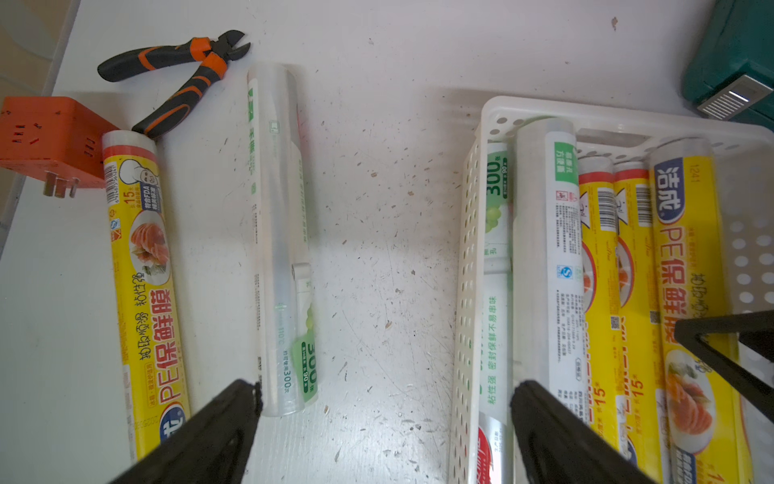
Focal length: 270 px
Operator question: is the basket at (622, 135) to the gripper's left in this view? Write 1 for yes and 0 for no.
0
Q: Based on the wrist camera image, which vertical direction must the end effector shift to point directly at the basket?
up
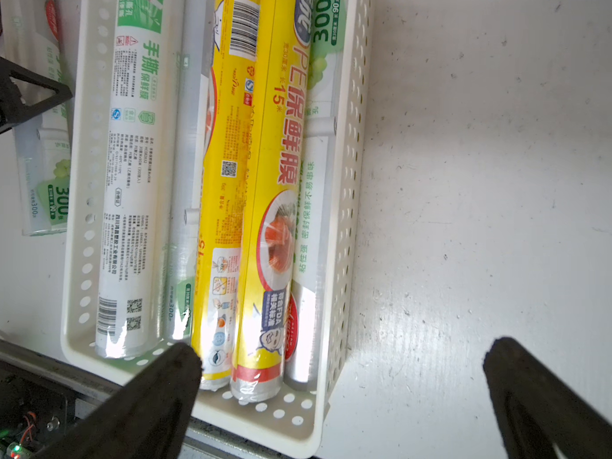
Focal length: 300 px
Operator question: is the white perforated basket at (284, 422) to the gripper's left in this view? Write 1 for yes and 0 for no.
1
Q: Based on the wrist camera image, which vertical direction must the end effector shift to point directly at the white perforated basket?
down
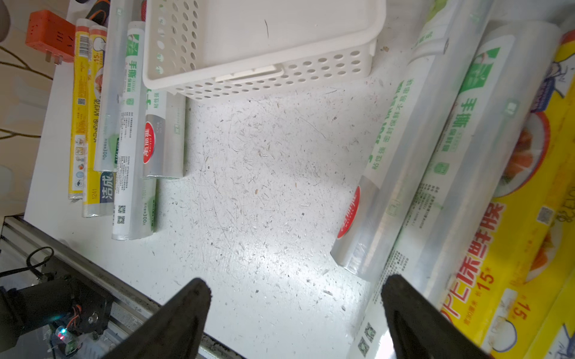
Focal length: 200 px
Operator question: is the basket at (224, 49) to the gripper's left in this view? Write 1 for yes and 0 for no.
1
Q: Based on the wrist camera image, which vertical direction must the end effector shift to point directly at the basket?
up
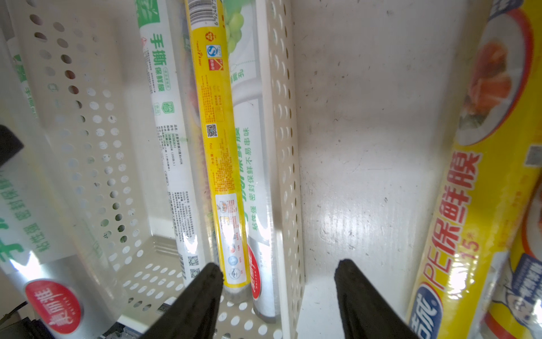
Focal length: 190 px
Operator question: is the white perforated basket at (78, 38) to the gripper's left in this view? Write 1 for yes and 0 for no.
1
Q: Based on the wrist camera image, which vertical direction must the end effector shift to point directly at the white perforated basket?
up
